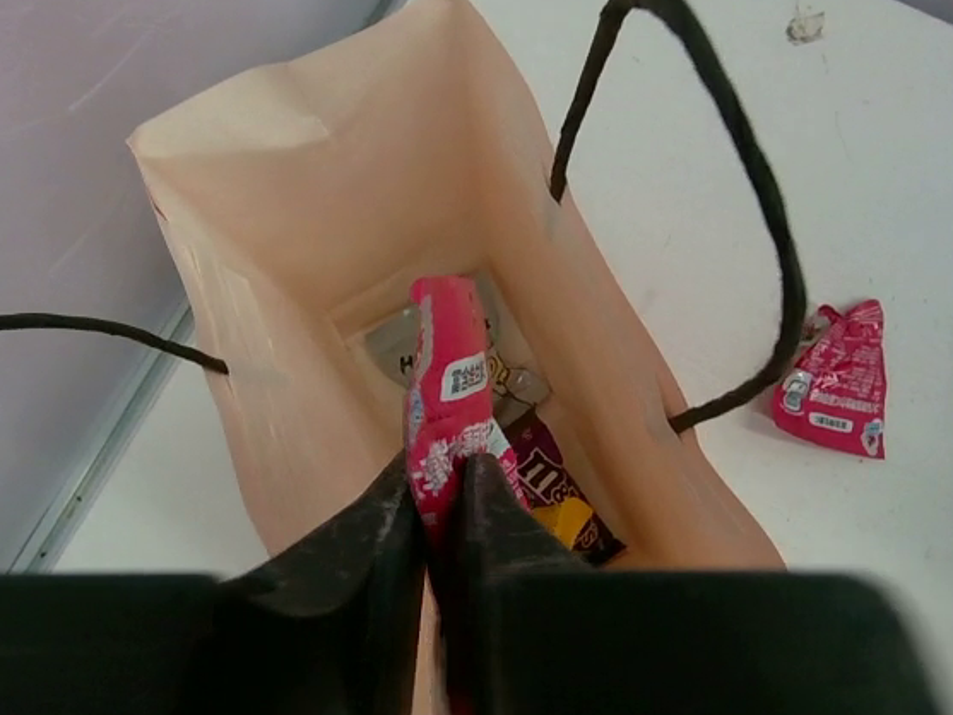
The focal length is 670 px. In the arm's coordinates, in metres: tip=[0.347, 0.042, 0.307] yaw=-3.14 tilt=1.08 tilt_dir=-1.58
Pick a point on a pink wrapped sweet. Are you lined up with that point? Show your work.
Pink wrapped sweet: pixel (447, 372)
Where the gripper would land, going straight down: (448, 466)
Offset right in the image ~ 0.000 m
Offset up in the image ~ 0.016 m
Image right, in the arm's axes = (cos(yaw), sin(yaw)) = (cos(-3.14), sin(-3.14)) = (-1.000, -0.002)
Image up, in the arm's axes = (-sin(yaw), cos(yaw)) = (0.002, -1.000)
Move = offset right * image right + offset up * image up = 0.000 * (-1.000, -0.002) + 0.016 * (0.002, -1.000) = (0.000, -0.016) m
Target = tip + move = (0.347, 0.042) + (0.000, -0.016) = (0.347, 0.026) m
Length of the move = sqrt(0.000**2 + (-0.016)**2) = 0.016 m
Lined up (within 0.02 m)? 0.016 < 0.02, so yes
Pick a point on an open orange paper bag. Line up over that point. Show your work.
Open orange paper bag: pixel (281, 231)
Where the gripper would land, going straight down: (448, 466)
Offset right in the image ~ -0.069 m
Offset up in the image ~ 0.097 m
Image right, in the arm's axes = (cos(yaw), sin(yaw)) = (cos(-3.14), sin(-3.14)) = (-1.000, -0.002)
Image up, in the arm's axes = (-sin(yaw), cos(yaw)) = (0.002, -1.000)
Move = offset right * image right + offset up * image up = -0.069 * (-1.000, -0.002) + 0.097 * (0.002, -1.000) = (0.069, -0.097) m
Target = tip + move = (0.347, 0.042) + (0.069, -0.097) = (0.416, -0.055) m
Length of the move = sqrt(0.069**2 + (-0.097)**2) = 0.119 m
Lined up before moving (within 0.02 m)? 0.119 >= 0.02, so no
